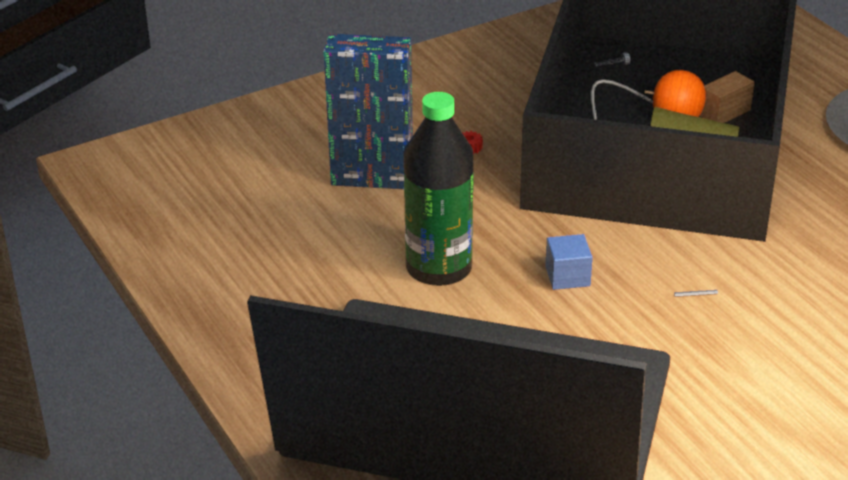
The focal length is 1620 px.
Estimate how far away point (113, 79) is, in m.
3.316
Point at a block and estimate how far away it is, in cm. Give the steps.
Position in the image: (568, 261)
Edges: (566, 236), (571, 287)
Apparent size = √((571 - 566)² + (287 - 236)²) = 51 px
Physical size ≈ 5.1 cm
Depth = focal length · physical size / apparent size = 1620 · 5.1 / 51 = 162.0 cm
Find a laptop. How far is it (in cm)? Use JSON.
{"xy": [452, 395], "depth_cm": 130.9}
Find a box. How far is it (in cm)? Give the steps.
Position in the image: (368, 109)
Edges: (327, 112), (411, 110)
Apparent size = √((411 - 327)² + (112 - 110)²) = 84 px
Physical size ≈ 8.9 cm
Depth = focal length · physical size / apparent size = 1620 · 8.9 / 84 = 171.6 cm
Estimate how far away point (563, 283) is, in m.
1.618
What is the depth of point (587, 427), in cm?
129.2
